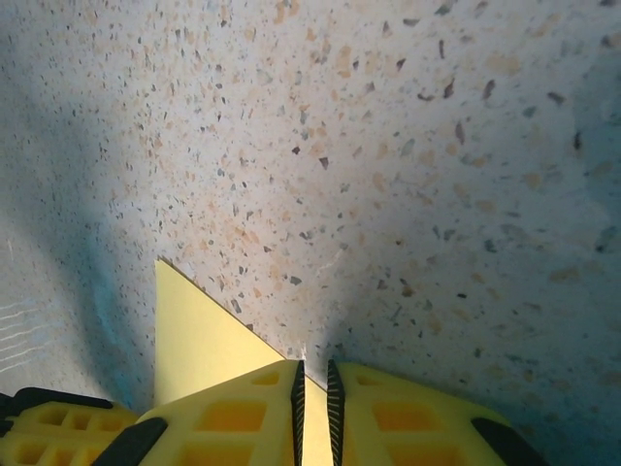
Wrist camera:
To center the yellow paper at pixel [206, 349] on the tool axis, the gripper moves 39 mm to the left and 22 mm down.
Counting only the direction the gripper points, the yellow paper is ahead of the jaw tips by 33 mm.
